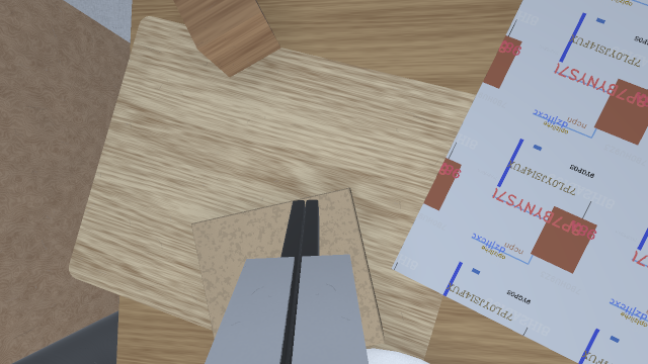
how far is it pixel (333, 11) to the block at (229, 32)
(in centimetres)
About 9 centimetres
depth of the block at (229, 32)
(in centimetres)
About 20 centimetres
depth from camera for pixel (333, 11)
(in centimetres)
About 24 centimetres
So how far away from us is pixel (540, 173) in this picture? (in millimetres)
About 218 millimetres
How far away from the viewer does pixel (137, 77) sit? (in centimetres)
About 26 centimetres
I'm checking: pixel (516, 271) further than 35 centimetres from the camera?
No
